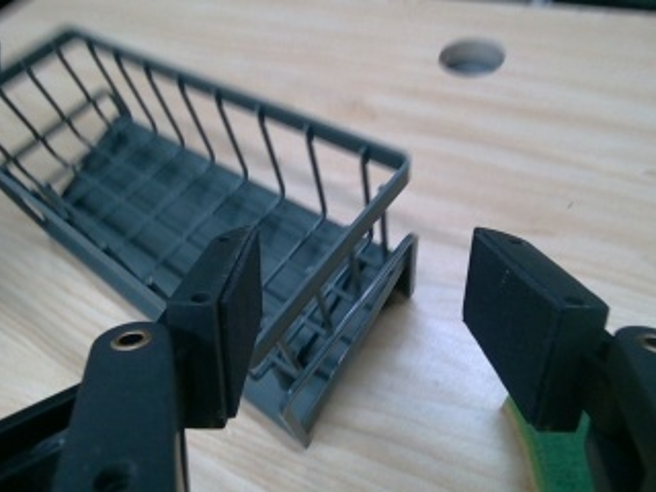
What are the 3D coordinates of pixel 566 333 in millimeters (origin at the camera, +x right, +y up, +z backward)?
(39, -14, -72)

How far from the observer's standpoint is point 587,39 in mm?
338

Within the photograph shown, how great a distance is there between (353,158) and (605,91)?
180 mm

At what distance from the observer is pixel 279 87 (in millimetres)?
364

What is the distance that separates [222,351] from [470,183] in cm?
23.4

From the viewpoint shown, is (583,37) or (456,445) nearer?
(456,445)

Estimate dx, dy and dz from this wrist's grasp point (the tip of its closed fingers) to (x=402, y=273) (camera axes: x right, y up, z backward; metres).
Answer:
(0.028, -0.007, -0.106)

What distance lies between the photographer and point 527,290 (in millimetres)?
80

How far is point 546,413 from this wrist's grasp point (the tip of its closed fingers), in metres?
0.05

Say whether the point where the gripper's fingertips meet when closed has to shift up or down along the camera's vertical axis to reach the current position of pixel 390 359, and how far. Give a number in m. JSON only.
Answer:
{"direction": "down", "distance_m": 0.049}

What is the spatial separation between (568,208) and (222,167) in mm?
210

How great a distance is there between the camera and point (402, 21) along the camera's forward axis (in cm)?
39.3

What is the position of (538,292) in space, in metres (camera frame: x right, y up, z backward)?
(0.036, -0.008, -0.077)

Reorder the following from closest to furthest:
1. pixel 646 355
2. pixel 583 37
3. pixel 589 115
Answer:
pixel 646 355 < pixel 589 115 < pixel 583 37

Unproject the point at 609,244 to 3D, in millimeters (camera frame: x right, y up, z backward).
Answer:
(151, 1, -237)

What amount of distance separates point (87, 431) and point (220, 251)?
4.6 centimetres

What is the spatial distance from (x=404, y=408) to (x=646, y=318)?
12.4 centimetres

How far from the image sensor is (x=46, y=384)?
240mm

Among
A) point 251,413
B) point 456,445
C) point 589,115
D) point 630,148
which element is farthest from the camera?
point 589,115

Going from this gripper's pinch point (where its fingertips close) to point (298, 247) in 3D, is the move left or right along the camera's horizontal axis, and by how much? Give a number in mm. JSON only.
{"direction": "left", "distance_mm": 25}

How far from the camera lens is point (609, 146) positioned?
27.5 centimetres

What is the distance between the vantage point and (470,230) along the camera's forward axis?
25.5cm

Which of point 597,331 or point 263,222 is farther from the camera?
point 263,222

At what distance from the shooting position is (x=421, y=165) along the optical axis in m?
0.29

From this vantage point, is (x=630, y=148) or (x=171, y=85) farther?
(x=171, y=85)

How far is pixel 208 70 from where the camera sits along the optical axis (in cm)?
39.6

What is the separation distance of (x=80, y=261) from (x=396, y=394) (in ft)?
0.71
